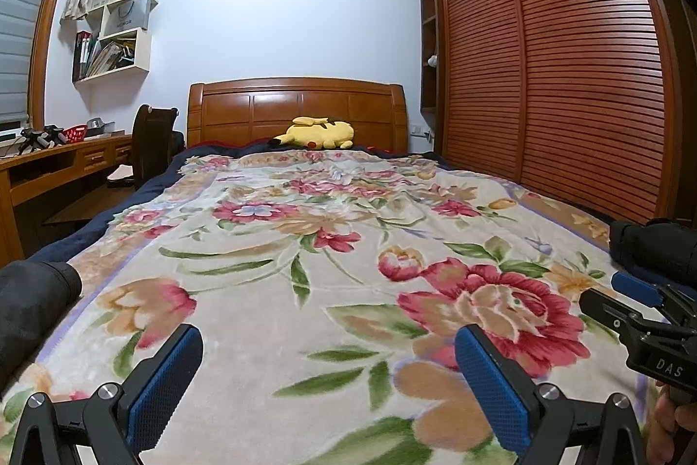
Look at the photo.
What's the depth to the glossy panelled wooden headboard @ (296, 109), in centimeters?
Roughly 171.5 cm from the viewpoint.
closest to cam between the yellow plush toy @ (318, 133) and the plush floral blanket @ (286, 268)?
The plush floral blanket, it seems.
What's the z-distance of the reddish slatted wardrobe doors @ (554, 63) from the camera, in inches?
Its depth is about 27.7 in.
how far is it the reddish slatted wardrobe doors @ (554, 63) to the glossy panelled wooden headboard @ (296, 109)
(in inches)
Straight line: 56.7 in.
